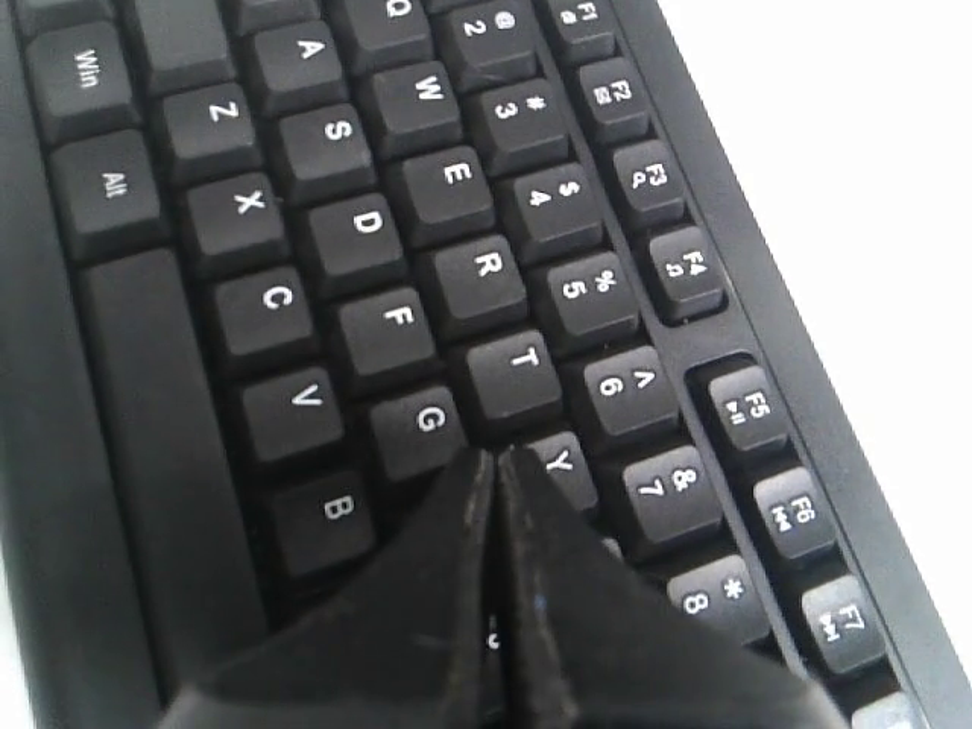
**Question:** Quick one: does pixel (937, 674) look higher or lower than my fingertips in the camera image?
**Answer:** In the camera image, pixel (937, 674) appears lower than the fingertips.

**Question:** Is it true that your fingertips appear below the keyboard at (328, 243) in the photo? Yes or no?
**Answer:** Yes.

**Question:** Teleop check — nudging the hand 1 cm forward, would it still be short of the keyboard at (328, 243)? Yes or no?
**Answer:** Yes.

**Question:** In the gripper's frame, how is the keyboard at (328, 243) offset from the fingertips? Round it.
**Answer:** In the gripper's frame, the offset from the fingertips to the keyboard at (328, 243) is 0.03 m left, 0.04 m up and 0.03 m forward.

